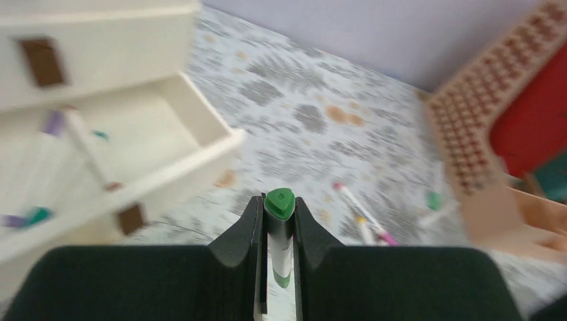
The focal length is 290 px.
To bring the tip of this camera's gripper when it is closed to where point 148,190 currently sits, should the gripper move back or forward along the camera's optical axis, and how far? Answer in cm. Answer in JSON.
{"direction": "forward", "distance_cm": 8.5}

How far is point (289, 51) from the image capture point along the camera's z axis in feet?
1.827

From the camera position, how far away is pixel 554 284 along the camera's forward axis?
1.627ft

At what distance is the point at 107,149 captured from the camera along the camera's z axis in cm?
30.3

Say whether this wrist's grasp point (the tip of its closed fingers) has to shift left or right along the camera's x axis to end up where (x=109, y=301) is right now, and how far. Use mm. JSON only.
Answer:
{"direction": "left", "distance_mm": 17}

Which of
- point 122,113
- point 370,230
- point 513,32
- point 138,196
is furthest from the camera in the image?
point 513,32

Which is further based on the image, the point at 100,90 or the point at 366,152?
the point at 366,152

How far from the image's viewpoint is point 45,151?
0.892ft

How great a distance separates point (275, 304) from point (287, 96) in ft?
1.046

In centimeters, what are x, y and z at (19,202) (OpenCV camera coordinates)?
(-22.6, 3.4, 24.3)

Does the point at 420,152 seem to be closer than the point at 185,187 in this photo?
No

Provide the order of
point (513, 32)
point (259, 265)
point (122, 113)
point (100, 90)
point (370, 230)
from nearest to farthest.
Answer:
point (259, 265) < point (100, 90) < point (122, 113) < point (370, 230) < point (513, 32)

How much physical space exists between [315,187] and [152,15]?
27.5cm

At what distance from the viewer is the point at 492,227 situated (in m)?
0.440

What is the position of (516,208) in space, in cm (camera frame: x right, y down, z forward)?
(33.7, 6.6, 41.4)

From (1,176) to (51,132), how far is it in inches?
2.16

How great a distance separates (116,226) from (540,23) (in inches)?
25.22

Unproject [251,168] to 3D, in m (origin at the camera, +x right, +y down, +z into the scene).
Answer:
(-0.043, 0.007, 0.377)

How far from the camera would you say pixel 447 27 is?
57.4cm

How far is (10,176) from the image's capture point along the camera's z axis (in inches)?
10.11

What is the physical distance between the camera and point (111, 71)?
25.2 cm

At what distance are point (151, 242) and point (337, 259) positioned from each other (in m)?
0.289

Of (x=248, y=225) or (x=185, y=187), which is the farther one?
(x=185, y=187)

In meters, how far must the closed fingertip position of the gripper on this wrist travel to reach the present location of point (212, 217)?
0.195

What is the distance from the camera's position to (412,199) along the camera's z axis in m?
0.469

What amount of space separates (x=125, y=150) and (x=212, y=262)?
31.7 cm

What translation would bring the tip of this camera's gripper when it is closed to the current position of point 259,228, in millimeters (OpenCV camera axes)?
(-6, 4, -50)
